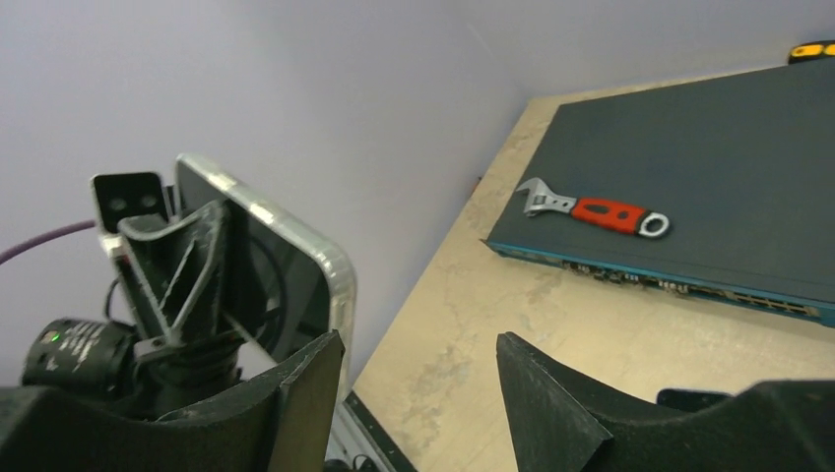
To grab the red-handled wrench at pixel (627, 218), do I steer left or right?
right
Along the approach direction, how far is the red-handled wrench past the fingertips (centimeters)? Leave out the unit.
29.0
